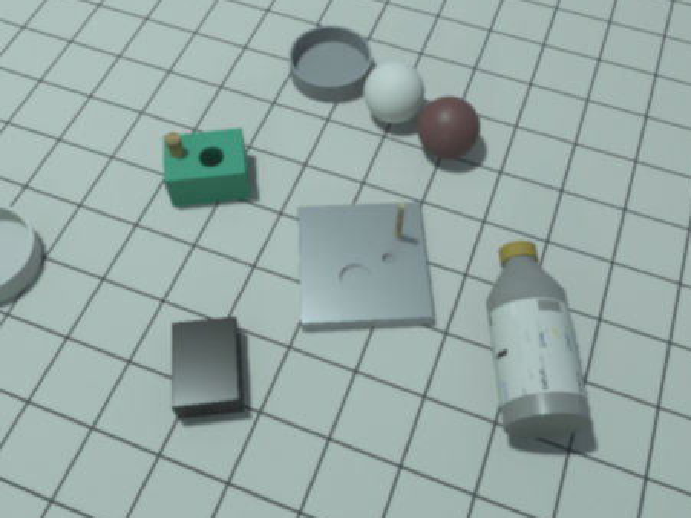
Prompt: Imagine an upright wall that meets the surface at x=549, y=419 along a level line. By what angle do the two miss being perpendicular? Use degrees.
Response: Around 88°.

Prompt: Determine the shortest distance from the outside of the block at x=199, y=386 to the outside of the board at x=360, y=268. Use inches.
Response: Around 1.9 inches.

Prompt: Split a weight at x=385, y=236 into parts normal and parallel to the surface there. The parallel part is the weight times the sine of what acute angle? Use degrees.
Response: Around 0°.

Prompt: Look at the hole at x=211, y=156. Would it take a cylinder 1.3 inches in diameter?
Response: No.

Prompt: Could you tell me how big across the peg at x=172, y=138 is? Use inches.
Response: Around 0.5 inches.

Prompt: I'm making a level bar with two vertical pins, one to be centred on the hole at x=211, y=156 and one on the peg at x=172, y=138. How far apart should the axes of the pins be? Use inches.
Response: Around 1.2 inches.

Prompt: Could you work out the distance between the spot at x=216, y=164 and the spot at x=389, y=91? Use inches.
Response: Around 6.6 inches.

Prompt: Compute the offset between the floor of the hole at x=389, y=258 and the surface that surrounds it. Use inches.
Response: Around 0.2 inches.

